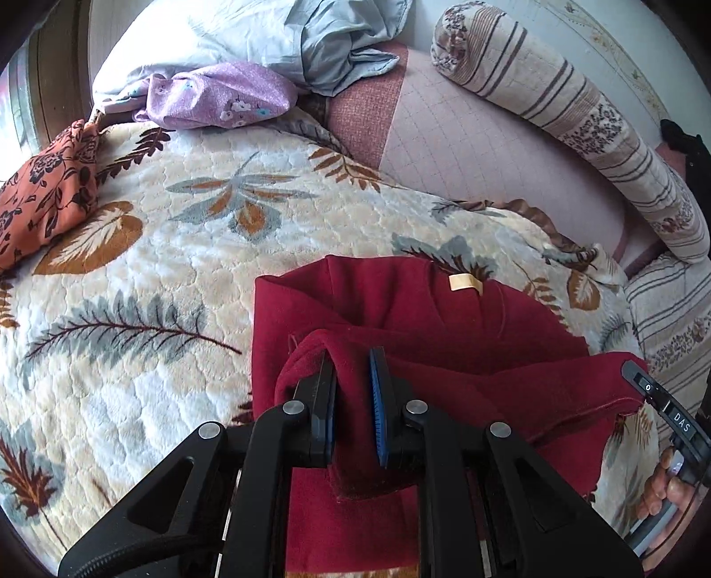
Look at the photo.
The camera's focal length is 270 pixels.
* **the spot at pixel (265,246) z distance from camera:** 0.253 m
* **less depth (the purple cloth located at (214,95) vs the spot at pixel (276,335)):** the spot at pixel (276,335)
* **3D dist the spot at pixel (276,335) to the purple cloth located at (214,95):** 0.313 m
* **depth reading for the tan neck label located at (464,281):** 0.284 m
* **closer one (the spot at pixel (370,166), the dark red fleece garment located at (444,338)):** the dark red fleece garment located at (444,338)
* **the leaf-patterned blanket located at (154,276) z distance from camera:** 0.201 m
* **the spot at pixel (199,178) depth (from camera):** 0.280 m
* **the spot at pixel (261,151) depth value:** 0.321 m
